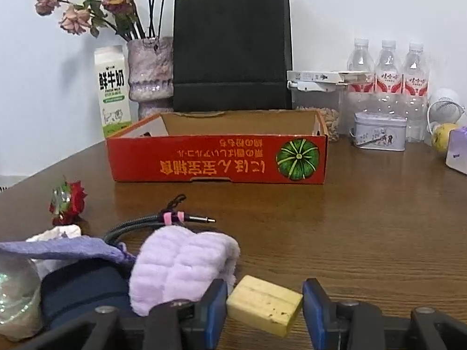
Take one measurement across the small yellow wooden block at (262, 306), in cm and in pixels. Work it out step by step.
Actual span ≈ 2.1 cm
Edge pixels: (255, 328), (271, 282)
Span in pixels = √((271 - 255)² + (328 - 282)²) = 49 px
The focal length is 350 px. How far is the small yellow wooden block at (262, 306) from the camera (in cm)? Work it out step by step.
Depth = focal length · actual span / span in pixels = 350 · 2.1 / 49 = 15.0 cm
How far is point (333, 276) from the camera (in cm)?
29.1
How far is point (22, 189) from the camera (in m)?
0.512
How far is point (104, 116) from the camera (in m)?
0.729
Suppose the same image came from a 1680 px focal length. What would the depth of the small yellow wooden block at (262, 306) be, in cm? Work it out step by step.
Depth = focal length · actual span / span in pixels = 1680 · 2.1 / 49 = 72.0 cm
